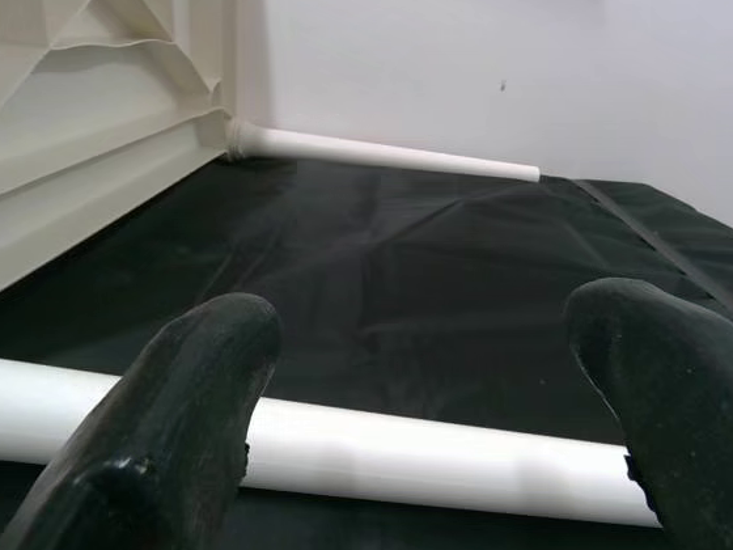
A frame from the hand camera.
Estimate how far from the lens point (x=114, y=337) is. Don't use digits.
Twenty-six centimetres
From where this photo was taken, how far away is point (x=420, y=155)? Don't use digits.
Sixty-five centimetres
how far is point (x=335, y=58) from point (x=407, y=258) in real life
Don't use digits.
Thirty-seven centimetres
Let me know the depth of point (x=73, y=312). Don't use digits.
Twenty-eight centimetres
